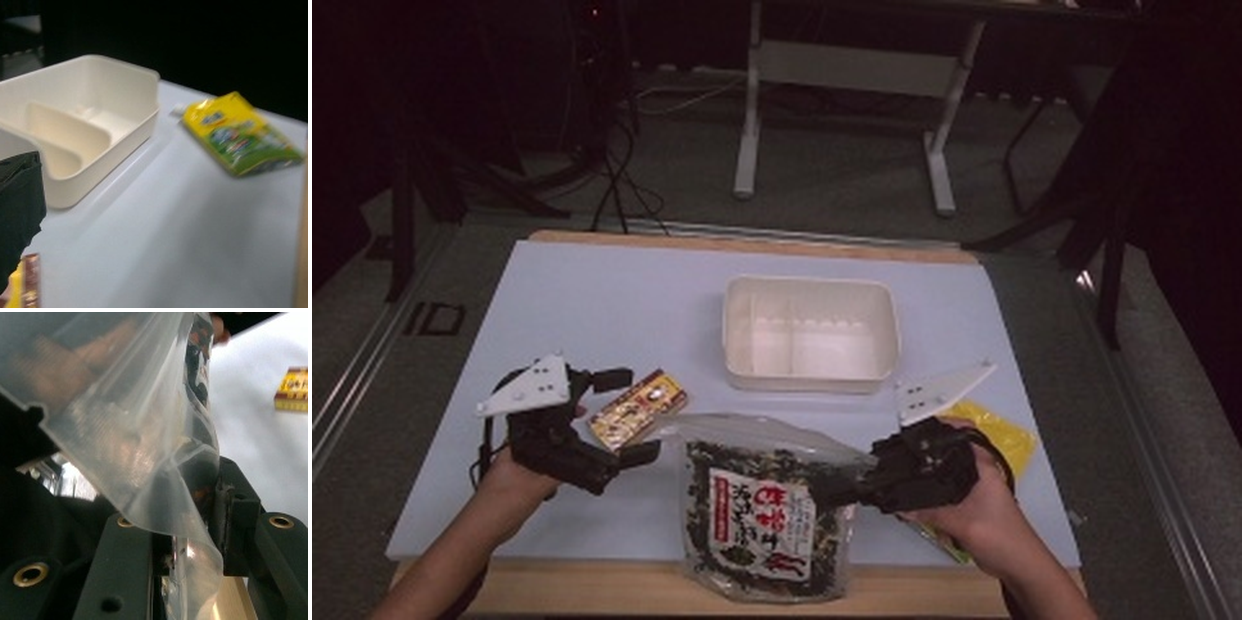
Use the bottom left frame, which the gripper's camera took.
Operator: Need depth of the spot at pixel (212, 493) from the camera. Roughly is fine.
Robot: 9 centimetres
Operator: How far from the camera would you say the spot at pixel (253, 529) is? Roughly is fine.
Robot: 8 centimetres
Operator: What's the depth to the spot at pixel (291, 524)? Roughly is fine.
Robot: 7 centimetres
